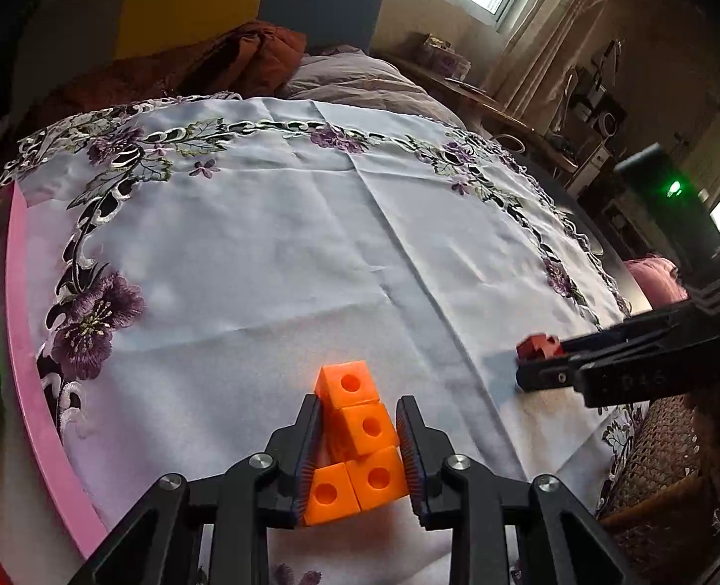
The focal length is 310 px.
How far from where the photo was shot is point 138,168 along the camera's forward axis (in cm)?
17.8

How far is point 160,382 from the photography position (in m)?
0.103

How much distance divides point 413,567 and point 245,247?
0.182 meters

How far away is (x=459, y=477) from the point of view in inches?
2.60

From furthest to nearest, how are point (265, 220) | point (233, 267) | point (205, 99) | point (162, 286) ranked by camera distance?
point (205, 99), point (265, 220), point (233, 267), point (162, 286)

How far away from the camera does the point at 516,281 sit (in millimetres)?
242

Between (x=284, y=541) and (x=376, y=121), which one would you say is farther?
(x=376, y=121)

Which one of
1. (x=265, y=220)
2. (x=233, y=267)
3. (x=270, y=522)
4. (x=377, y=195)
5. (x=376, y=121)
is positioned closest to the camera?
(x=270, y=522)

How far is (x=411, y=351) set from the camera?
0.520 ft

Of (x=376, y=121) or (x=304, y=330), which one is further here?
(x=376, y=121)

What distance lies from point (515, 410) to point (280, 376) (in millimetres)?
135

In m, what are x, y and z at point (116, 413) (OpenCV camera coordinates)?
(-0.100, 0.046, 0.087)

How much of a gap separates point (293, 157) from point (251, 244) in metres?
0.117

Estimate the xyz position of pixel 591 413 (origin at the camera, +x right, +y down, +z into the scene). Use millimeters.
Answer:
(182, 89, 174)

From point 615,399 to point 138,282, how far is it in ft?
0.759

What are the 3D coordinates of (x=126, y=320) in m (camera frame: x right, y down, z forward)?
(-0.110, 0.010, 0.112)

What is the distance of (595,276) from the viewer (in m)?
0.339

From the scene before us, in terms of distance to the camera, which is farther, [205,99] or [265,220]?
[205,99]

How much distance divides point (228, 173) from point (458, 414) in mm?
222

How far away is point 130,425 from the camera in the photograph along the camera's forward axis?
8.7 cm

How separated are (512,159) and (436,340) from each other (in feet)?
1.711

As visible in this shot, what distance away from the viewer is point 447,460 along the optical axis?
0.238 ft

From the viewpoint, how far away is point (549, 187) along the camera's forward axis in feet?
1.681
